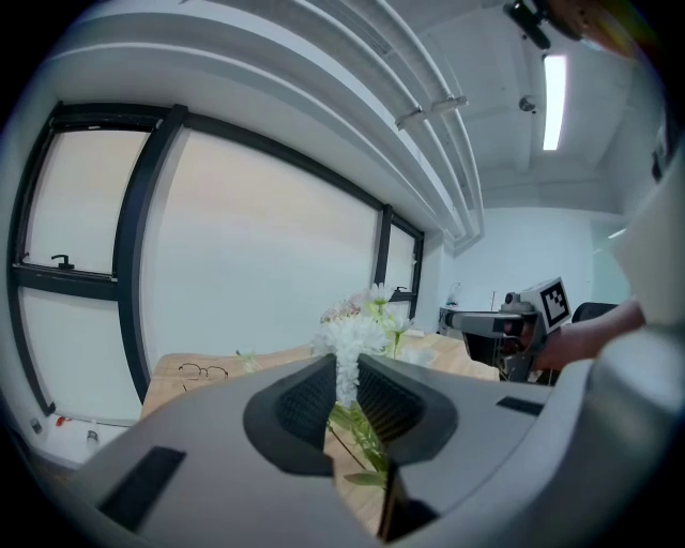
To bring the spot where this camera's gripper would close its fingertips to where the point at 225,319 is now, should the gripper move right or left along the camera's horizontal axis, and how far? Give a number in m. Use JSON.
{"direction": "left", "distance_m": 0.635}

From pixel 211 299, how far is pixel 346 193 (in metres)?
1.173

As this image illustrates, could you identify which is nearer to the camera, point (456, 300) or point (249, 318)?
point (249, 318)

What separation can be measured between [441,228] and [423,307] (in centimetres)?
105.4

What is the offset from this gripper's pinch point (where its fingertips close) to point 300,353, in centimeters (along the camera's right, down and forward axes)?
(-17.7, 26.9, 49.7)

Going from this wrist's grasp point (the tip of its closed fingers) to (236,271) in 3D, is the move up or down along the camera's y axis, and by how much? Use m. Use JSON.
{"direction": "up", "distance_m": 0.071}

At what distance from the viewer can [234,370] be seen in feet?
1.316

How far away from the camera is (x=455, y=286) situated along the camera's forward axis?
95.05 inches

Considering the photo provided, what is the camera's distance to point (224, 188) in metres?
0.675

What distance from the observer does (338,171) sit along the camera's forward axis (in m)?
1.027

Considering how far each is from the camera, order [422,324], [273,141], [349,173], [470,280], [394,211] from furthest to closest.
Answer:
[470,280]
[422,324]
[394,211]
[349,173]
[273,141]

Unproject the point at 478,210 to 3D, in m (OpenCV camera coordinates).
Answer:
(1.589, -0.747, 1.470)

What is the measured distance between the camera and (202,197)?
61.3 cm

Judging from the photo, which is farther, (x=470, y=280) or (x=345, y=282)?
(x=470, y=280)

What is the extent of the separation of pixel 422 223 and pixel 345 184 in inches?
44.03

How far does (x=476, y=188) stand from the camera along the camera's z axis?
3.706 ft

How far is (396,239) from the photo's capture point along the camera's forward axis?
5.598 ft

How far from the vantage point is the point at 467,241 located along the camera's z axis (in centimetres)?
232.1

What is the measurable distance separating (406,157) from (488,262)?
87.85 inches

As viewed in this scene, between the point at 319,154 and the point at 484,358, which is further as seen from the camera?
the point at 319,154

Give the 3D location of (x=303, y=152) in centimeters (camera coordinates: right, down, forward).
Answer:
(-23.7, -75.4, 84.5)

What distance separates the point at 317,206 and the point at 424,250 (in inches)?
63.20

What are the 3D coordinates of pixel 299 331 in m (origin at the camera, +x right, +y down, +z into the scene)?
(-0.292, 0.389, 1.053)

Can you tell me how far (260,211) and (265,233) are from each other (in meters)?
0.132

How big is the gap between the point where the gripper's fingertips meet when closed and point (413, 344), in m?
0.861

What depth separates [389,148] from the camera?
0.966 metres

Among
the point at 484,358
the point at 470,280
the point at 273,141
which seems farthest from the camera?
the point at 470,280
